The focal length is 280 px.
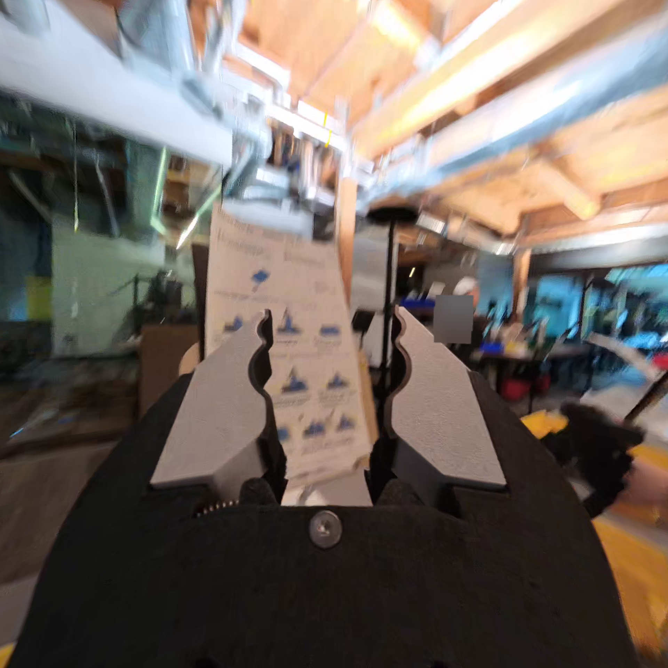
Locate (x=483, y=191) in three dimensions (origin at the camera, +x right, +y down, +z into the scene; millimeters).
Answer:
(2634, -2517, 4939)

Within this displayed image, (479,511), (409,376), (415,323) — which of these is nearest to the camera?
(479,511)

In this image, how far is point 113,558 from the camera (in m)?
0.050

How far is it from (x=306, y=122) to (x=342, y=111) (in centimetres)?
77.9

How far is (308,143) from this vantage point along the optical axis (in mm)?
3132

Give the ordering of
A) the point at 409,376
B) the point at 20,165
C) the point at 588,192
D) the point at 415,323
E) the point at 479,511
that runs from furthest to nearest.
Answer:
the point at 588,192 > the point at 20,165 > the point at 415,323 > the point at 409,376 > the point at 479,511

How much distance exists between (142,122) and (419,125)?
2292mm

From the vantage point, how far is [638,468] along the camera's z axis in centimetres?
33.4

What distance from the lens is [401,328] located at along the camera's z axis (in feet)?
0.376

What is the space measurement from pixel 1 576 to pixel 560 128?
4067 millimetres

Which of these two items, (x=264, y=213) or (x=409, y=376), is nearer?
(x=409, y=376)

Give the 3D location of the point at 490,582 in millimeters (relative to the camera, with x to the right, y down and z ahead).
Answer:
(24, 39, 44)

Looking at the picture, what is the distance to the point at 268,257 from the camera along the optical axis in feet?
1.701

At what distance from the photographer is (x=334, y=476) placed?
0.445 metres

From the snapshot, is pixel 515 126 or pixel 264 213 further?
pixel 264 213

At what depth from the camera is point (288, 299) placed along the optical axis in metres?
0.515

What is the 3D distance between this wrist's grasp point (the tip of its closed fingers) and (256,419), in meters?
0.088

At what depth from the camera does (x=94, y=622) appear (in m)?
0.041

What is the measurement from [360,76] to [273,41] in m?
0.848

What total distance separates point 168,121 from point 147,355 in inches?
73.27

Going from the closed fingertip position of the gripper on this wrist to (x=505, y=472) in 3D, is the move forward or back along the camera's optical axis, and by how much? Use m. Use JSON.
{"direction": "back", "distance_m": 0.090}

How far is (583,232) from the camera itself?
4951 mm

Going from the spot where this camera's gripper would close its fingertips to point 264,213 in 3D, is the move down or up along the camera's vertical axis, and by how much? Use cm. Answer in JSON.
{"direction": "up", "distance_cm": 171.2}

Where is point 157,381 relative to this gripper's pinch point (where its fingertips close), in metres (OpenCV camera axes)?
(-1.493, 0.413, 2.219)

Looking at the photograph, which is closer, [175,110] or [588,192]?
[175,110]

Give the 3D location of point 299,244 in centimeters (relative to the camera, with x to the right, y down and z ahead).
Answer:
(-7.0, -18.4, 57.6)

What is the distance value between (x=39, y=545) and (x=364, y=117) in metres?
3.876
